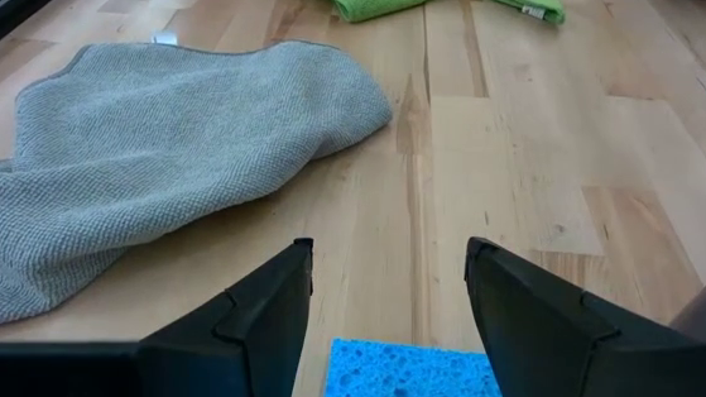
How far the fingers are from the small blue rectangular sponge at (414,376) (centimetres)? Format: JSON Answer: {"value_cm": 7.6}
